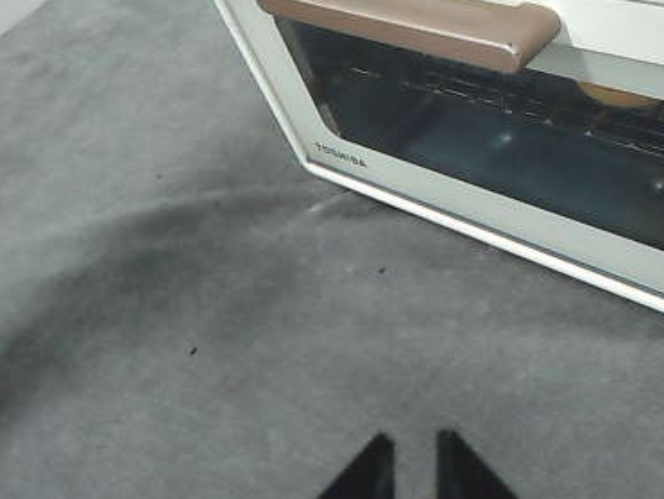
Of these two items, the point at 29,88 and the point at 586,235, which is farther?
the point at 29,88

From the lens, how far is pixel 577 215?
14.63 inches

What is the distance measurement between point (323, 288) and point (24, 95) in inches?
16.29

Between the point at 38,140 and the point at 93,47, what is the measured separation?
124 millimetres

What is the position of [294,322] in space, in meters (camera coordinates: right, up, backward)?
(-0.022, -0.043, -0.478)

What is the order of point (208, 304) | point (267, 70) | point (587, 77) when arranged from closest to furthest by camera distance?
point (587, 77) → point (267, 70) → point (208, 304)

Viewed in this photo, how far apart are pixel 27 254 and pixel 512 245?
0.36 metres

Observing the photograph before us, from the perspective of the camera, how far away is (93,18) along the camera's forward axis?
0.81 metres

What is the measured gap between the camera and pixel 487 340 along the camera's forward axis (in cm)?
42.2

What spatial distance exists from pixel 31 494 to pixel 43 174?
0.942ft

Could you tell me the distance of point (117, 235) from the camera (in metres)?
0.59

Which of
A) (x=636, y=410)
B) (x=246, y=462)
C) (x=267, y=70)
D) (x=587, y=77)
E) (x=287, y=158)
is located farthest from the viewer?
(x=287, y=158)

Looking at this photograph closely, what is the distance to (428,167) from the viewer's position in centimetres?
44.7

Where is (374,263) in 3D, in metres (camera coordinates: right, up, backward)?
(0.026, -0.009, -0.486)

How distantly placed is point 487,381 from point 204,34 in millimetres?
450

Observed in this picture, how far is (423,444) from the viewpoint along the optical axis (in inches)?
15.65

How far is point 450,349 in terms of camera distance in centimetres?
42.7

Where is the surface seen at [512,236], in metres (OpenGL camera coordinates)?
(0.098, 0.007, -0.433)

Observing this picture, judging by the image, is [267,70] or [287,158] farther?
[287,158]

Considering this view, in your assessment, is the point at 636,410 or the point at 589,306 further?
the point at 589,306

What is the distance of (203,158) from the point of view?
611 millimetres

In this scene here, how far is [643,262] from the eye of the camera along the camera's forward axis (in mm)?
360
